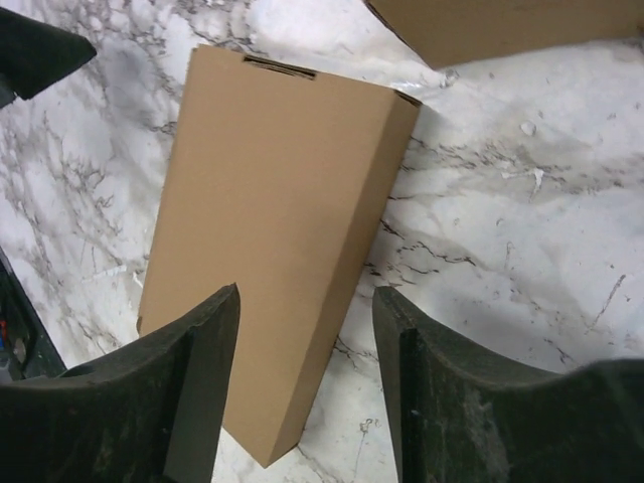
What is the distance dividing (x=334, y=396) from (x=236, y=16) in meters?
0.240

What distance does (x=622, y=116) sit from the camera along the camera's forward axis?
0.141m

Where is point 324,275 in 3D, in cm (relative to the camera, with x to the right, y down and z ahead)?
(0.0, 1.5, 18.3)

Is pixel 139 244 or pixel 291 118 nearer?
pixel 291 118

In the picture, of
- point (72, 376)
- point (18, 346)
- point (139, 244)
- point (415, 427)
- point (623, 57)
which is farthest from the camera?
point (18, 346)

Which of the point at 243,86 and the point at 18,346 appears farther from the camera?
the point at 18,346

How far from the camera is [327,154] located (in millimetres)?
177

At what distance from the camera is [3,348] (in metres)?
0.524

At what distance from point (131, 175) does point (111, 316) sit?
13.4 centimetres

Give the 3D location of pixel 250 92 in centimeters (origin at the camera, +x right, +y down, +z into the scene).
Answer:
(-3.7, -7.7, 20.0)

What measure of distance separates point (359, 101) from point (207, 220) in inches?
4.32

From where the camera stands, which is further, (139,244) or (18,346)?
(18,346)

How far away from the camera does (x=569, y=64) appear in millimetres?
149

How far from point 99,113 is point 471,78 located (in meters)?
0.331

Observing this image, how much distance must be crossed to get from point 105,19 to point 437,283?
36.2 centimetres

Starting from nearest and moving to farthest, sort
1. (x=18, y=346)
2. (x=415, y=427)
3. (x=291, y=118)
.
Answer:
1. (x=415, y=427)
2. (x=291, y=118)
3. (x=18, y=346)

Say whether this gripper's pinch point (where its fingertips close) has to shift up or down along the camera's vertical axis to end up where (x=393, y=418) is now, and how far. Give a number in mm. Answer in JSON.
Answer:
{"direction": "down", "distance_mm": 32}

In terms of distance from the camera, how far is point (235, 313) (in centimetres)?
14.0

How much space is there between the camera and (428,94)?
181 mm

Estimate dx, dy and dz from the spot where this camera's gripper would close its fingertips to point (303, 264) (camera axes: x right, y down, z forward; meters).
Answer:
(-0.003, -0.008, 0.039)

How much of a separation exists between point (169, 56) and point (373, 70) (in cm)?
17.7

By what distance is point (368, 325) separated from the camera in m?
0.206

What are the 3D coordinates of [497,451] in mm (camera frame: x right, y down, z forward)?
(24, 29, 55)

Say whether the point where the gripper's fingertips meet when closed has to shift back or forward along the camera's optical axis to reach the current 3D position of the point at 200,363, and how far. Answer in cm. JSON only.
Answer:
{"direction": "back", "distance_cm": 5.0}

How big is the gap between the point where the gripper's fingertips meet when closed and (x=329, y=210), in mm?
45

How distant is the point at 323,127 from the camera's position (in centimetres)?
17.7

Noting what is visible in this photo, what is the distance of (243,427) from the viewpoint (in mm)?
218
